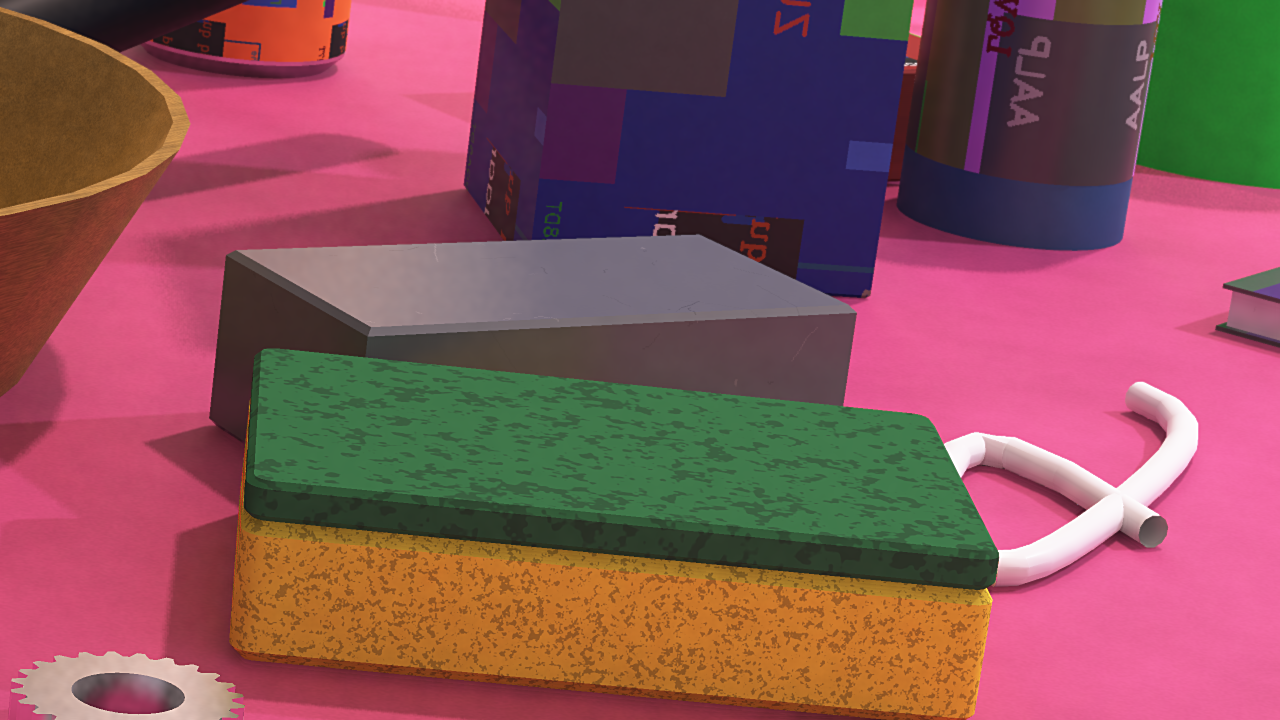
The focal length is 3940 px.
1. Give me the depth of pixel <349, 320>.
633mm
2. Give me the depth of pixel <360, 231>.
817mm
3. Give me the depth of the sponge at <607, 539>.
562mm
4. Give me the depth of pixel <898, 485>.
594mm
